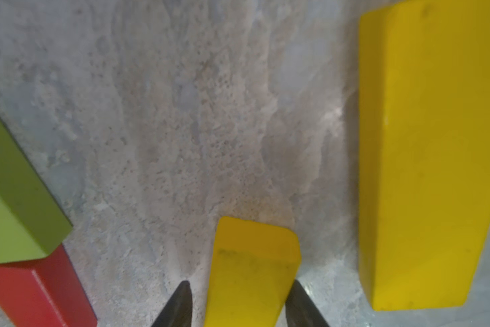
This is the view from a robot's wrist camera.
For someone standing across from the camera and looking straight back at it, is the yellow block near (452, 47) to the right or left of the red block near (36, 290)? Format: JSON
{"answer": "left"}
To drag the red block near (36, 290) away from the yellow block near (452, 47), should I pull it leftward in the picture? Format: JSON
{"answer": "yes"}
